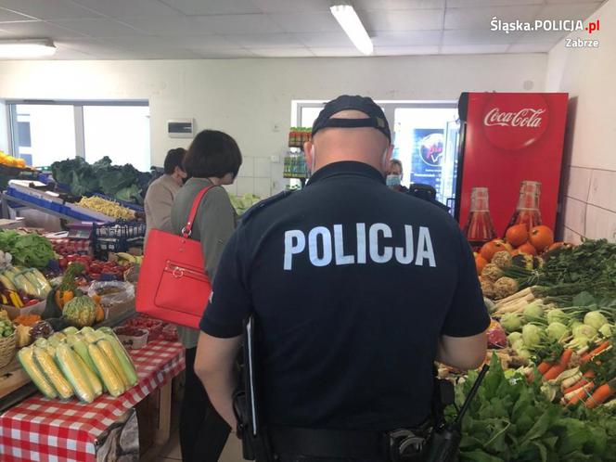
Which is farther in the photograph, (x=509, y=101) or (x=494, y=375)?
(x=509, y=101)

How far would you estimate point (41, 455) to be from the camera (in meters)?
1.98

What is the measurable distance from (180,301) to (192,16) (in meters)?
3.80

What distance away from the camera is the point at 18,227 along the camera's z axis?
5258 mm

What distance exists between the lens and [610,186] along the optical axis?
368cm

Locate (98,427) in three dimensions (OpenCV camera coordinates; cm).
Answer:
(-80, 75, 196)

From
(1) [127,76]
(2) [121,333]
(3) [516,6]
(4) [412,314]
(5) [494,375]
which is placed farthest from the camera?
(1) [127,76]

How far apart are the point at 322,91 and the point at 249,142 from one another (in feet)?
4.23

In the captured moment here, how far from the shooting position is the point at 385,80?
6840mm

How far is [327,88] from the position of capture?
7.06 metres

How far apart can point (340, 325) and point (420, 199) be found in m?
0.36

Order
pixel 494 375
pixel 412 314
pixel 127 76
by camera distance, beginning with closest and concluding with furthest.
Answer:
1. pixel 412 314
2. pixel 494 375
3. pixel 127 76

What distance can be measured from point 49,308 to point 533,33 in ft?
17.0

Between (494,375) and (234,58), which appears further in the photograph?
(234,58)

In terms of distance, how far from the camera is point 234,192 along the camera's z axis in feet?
25.4

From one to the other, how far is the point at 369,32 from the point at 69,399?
186 inches

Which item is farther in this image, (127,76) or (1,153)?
(127,76)

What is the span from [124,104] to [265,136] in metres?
2.62

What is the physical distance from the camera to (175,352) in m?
2.68

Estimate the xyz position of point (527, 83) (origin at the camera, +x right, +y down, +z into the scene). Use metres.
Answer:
(2.70, -1.81, 6.34)

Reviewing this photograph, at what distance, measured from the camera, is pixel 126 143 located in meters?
8.58

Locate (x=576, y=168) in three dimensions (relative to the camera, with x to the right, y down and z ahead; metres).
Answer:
(2.37, -0.55, 4.53)

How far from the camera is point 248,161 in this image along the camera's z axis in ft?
24.7
